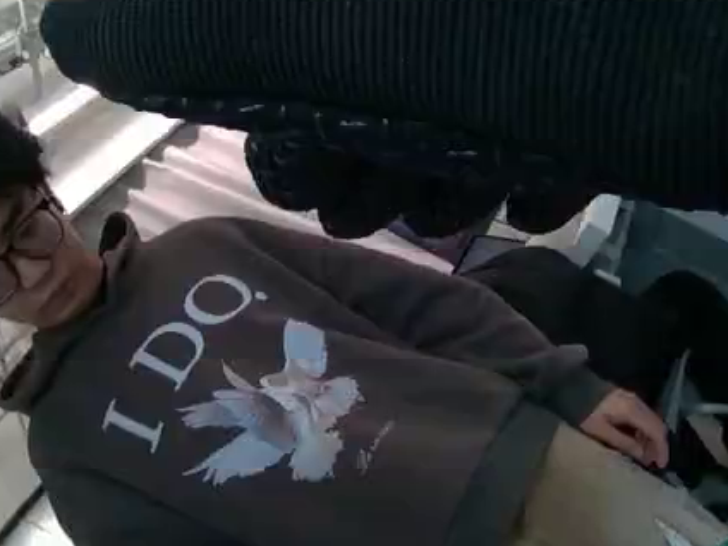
Pixel (26,248) to the person at (273,440), how far? No need to be exact. -> 29 cm
How far away does the person at (273,440) sit from the point where this was shot? No need to be exact. -> 63 cm
Tell me how far it is between pixel (661,397) and pixel (189,428). No need to be exact. -> 110 cm
